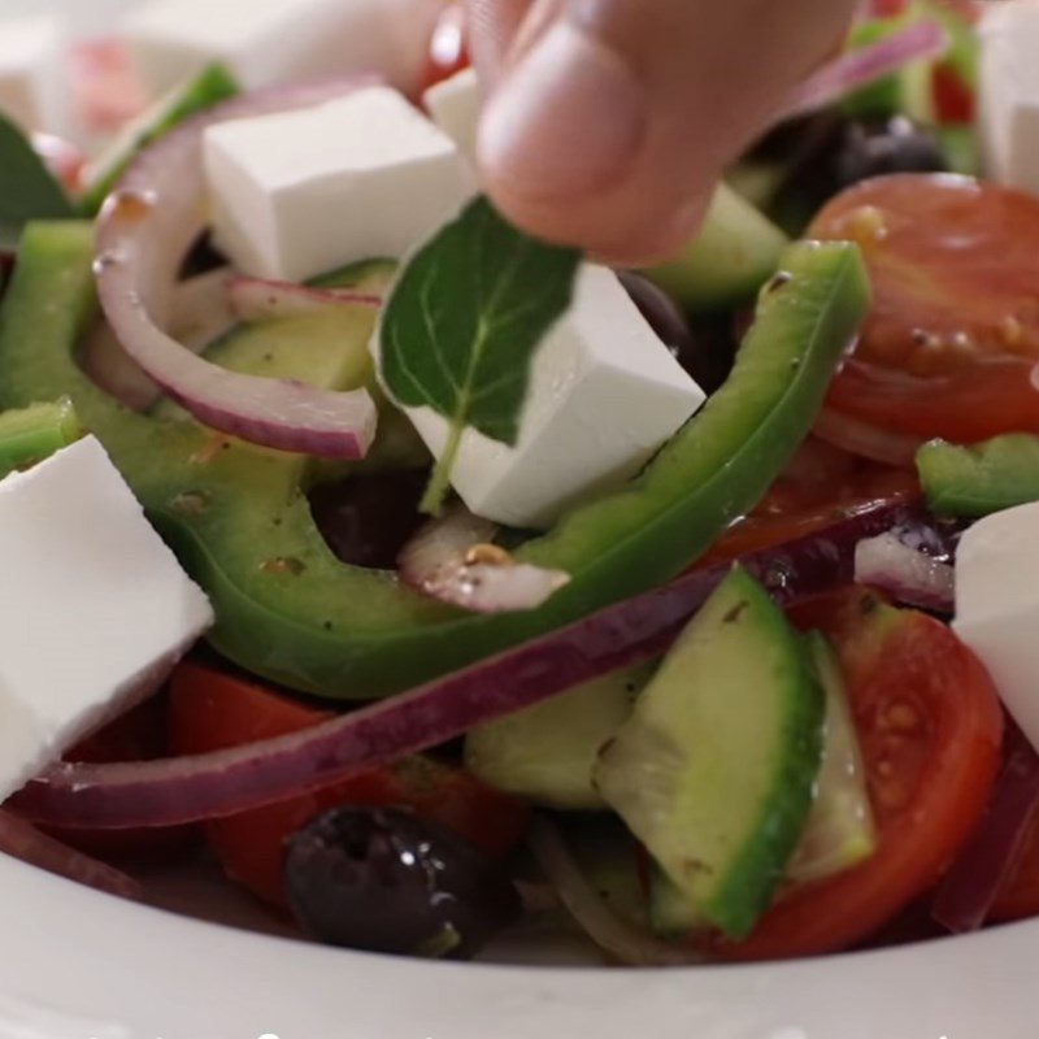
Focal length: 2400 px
how long is the cucumber slice with peel at (722, 755)
I need it in centimetres. Roughly is fine. 3
need width of the cucumber slice with peel at (722, 755)
I need it in centimetres. Roughly is fine. 2
Distance from camera: which is greater, the red onion slice at (152, 275) or the feta cheese block at (575, 412)? red onion slice
Okay, and how long is the black olive at (396, 885), in centimetres? Roughly is fine. 2
